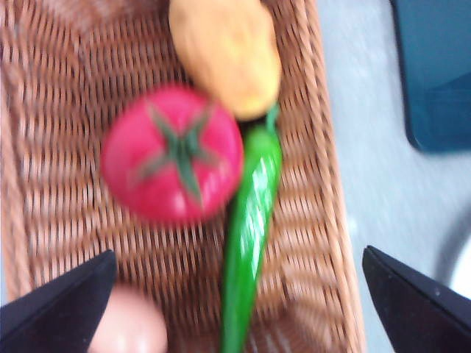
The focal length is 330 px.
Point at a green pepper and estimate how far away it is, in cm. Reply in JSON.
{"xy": [250, 220], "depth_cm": 22.5}
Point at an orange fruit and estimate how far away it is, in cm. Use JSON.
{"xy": [224, 52], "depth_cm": 19.8}
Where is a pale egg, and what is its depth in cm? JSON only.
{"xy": [129, 323], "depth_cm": 20.6}
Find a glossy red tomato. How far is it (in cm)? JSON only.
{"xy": [173, 152], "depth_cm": 18.1}
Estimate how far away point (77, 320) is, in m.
0.10
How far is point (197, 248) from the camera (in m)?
0.25
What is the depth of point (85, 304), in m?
0.10
